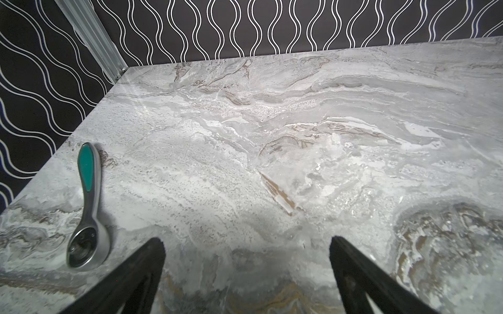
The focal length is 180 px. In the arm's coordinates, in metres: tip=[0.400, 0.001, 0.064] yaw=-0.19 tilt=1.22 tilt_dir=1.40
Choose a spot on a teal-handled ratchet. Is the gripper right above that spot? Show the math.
Teal-handled ratchet: pixel (88, 250)
Going straight down, the gripper lands at: (252, 269)
Gap right in the picture ≈ -0.133 m
Gap up in the picture ≈ 0.013 m
Picture right, in the arm's axes = (cos(yaw), sin(yaw)) = (cos(-0.19), sin(-0.19)) = (0.982, -0.189)
Picture up, in the arm's axes = (-sin(yaw), cos(yaw)) = (0.189, 0.982)
Move = gap right * picture right + gap up * picture up = -0.133 * (0.982, -0.189) + 0.013 * (0.189, 0.982) = (-0.128, 0.038) m
Goal = tip + move = (0.400, 0.001) + (-0.128, 0.038) = (0.272, 0.039) m
Length of the move = sqrt((-0.128)^2 + 0.038^2) = 0.134 m
Lined up (within 0.02 m)? 0.134 >= 0.02, so no
